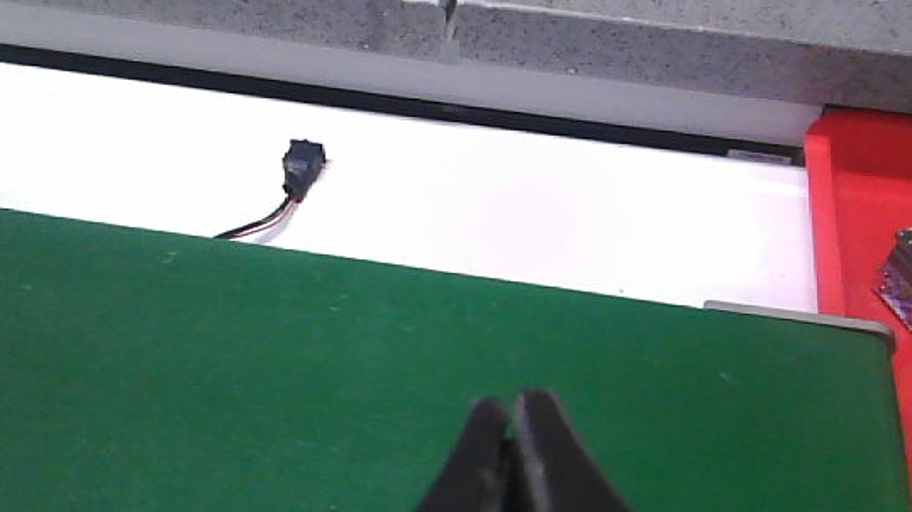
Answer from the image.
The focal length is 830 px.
[request] To bring the red tray @ column 873, row 163 to the small black connector @ column 304, row 160, should the robot move it toward the left or the right side of the image?
(A) right
(B) left
[reply] B
[request] Does forward motion of 74 cm put the gripper's fingertips on the far side of the point level with the red tray @ column 873, row 163?
(A) No
(B) Yes
[reply] B
[request] Would the fingertips overshoot the level of the small black connector @ column 304, row 160 were the gripper moved 20 cm forward along its axis?
(A) Yes
(B) No
[reply] B
